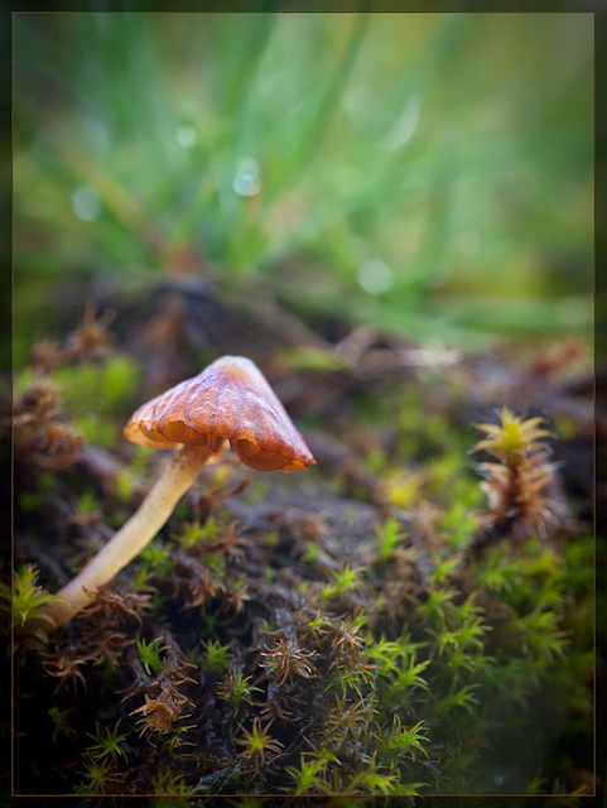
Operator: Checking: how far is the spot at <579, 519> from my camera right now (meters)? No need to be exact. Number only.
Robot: 0.09
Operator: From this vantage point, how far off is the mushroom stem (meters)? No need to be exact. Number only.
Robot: 0.06
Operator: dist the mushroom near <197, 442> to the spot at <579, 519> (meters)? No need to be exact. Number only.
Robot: 0.06
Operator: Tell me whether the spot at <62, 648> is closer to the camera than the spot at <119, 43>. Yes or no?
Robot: yes
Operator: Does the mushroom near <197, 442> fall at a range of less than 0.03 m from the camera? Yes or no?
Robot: no
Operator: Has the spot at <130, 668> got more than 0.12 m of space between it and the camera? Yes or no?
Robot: no
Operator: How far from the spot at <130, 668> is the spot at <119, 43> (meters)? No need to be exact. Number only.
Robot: 0.09
